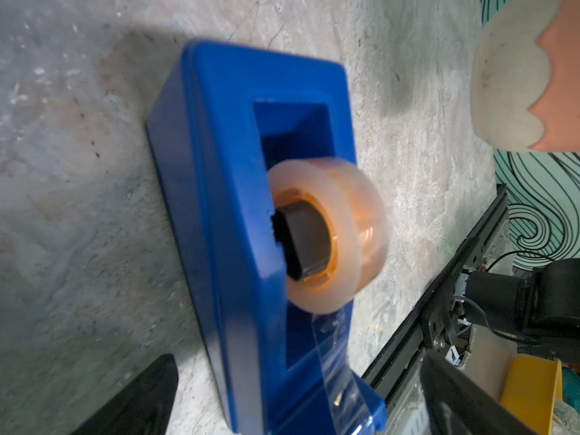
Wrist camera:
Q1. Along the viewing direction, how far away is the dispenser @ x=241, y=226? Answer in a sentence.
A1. Its depth is about 0.07 meters.

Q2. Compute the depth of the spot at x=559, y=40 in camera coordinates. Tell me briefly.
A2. Somewhere near 0.12 meters.

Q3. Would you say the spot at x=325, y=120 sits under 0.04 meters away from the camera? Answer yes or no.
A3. no

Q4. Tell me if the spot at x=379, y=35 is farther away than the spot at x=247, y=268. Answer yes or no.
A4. yes

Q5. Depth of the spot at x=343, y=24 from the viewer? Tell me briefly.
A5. Close to 0.19 meters.

